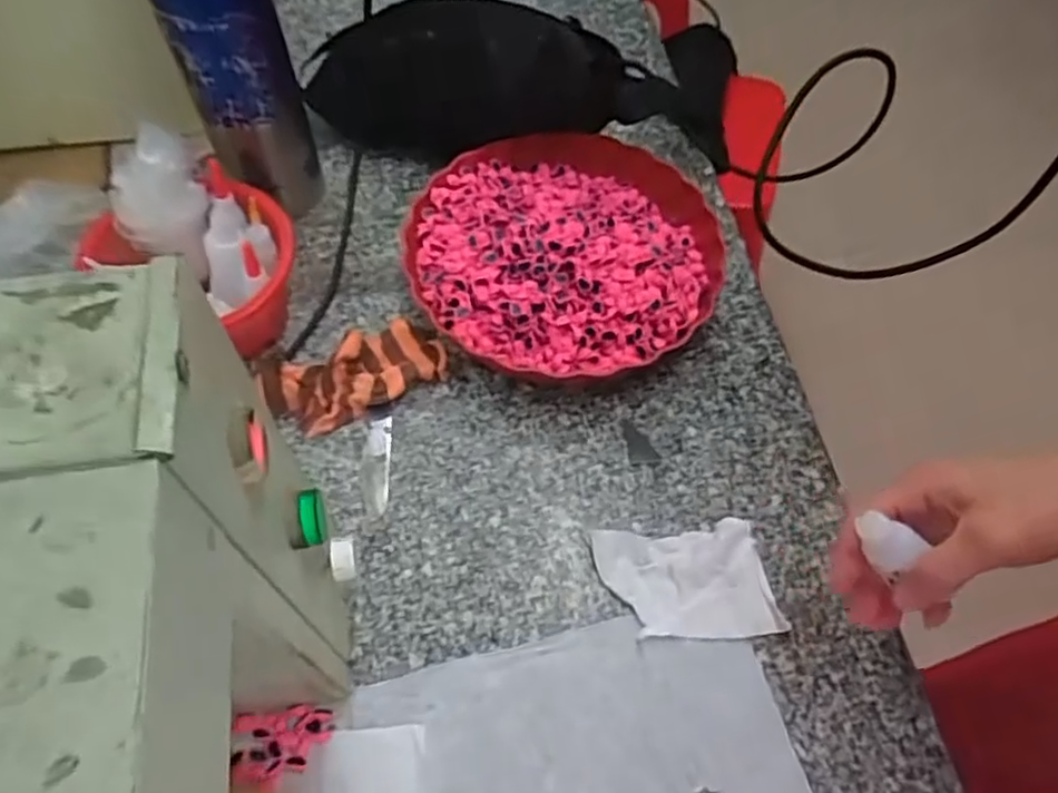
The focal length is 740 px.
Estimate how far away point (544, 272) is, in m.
0.571
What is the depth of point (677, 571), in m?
0.489
